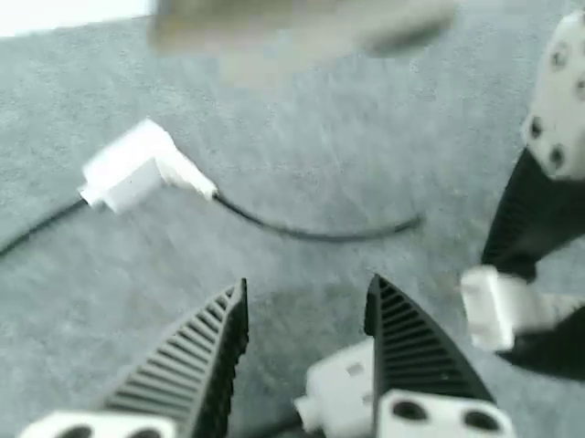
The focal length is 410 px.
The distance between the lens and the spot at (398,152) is 224 mm.
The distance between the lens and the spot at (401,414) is 75 mm.
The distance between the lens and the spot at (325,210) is 205 mm.
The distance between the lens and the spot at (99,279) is 188 mm.
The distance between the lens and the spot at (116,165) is 204 mm.
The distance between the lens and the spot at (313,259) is 191 mm.
